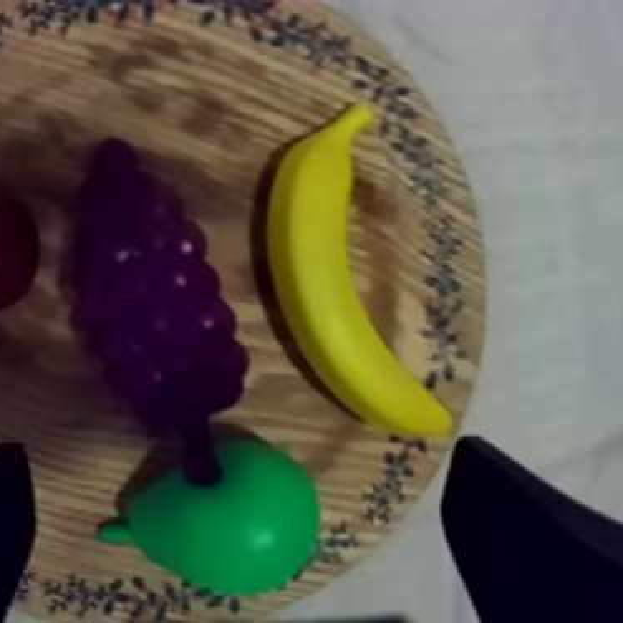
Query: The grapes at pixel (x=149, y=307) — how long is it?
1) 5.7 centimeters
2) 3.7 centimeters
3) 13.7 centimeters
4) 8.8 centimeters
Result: 3)
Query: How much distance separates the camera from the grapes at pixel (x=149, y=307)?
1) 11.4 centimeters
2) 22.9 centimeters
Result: 2)
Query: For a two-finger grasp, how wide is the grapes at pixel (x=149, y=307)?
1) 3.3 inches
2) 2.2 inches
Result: 2)
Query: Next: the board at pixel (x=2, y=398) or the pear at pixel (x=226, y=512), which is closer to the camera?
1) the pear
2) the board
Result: 1)
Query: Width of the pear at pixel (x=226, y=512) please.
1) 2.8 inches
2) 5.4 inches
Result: 1)
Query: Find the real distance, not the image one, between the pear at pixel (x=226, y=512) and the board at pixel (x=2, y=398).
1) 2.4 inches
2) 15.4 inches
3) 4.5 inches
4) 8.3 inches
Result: 3)
